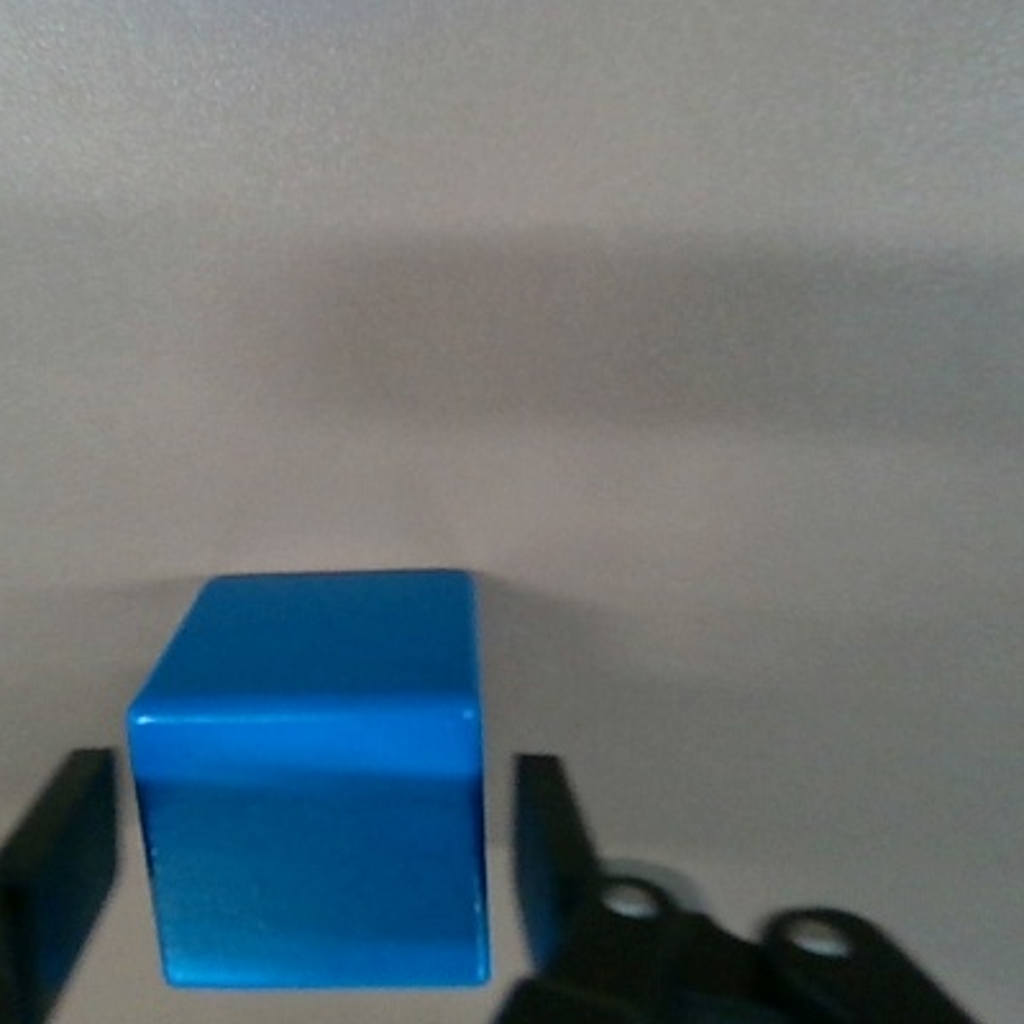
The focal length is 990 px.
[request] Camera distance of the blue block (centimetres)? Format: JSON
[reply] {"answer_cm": 13.7}
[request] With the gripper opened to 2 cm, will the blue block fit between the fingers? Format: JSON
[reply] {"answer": false}
